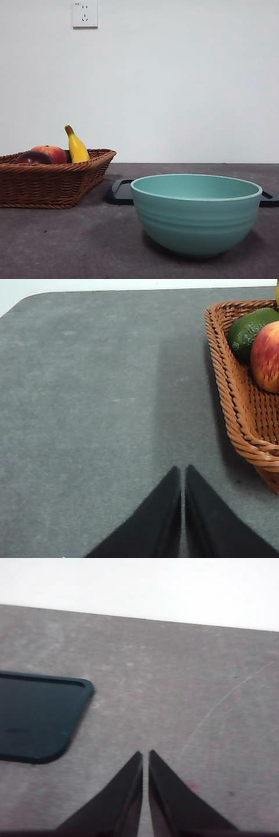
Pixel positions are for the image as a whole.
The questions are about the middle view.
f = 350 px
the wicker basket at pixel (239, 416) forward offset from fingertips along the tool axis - 0.117m.
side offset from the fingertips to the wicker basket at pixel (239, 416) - Right 0.038m.
